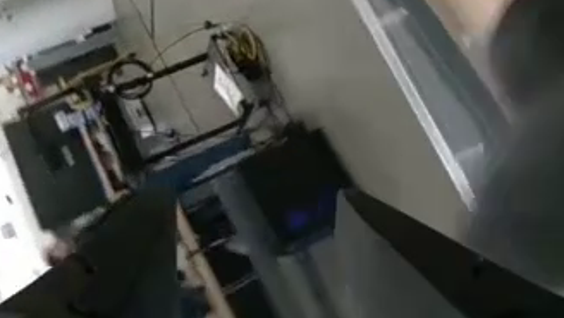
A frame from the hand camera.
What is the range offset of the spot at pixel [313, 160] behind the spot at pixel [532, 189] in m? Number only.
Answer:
2.47
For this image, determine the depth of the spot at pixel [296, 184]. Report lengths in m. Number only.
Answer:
2.62
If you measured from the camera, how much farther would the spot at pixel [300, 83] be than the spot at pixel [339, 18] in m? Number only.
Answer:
0.55
